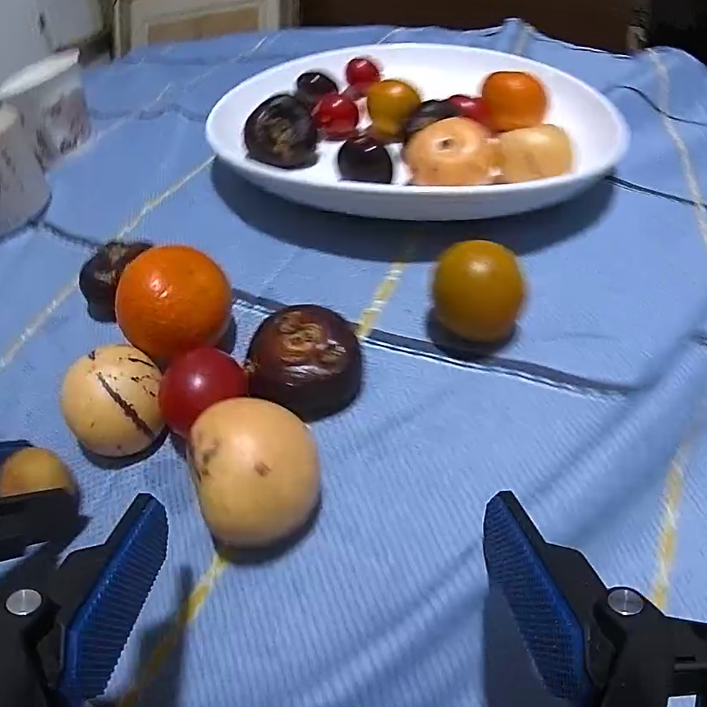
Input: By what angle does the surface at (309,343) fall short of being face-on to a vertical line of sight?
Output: 4 degrees
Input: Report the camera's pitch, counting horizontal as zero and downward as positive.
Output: 49 degrees
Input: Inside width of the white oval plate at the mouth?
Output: 24.3cm
